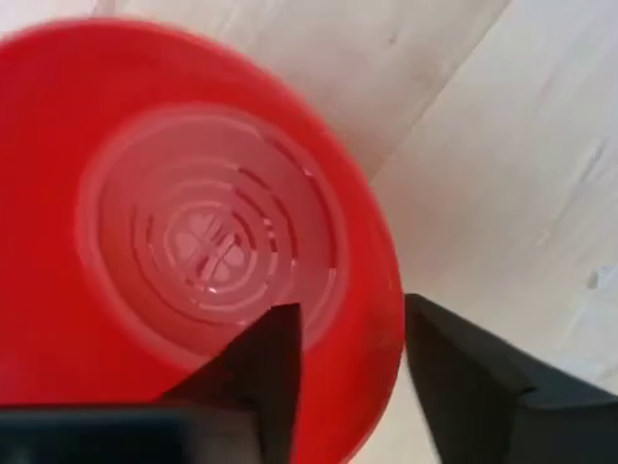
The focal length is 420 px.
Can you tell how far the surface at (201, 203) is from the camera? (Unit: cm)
It's about 12.2 cm away.
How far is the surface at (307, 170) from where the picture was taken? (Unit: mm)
113 mm from the camera.
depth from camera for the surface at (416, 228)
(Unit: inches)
That's 4.7 in.
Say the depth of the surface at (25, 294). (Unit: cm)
The surface at (25, 294) sits about 11.9 cm away.
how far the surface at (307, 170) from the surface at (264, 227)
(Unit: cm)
About 2.1 cm.
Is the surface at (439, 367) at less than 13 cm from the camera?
Yes
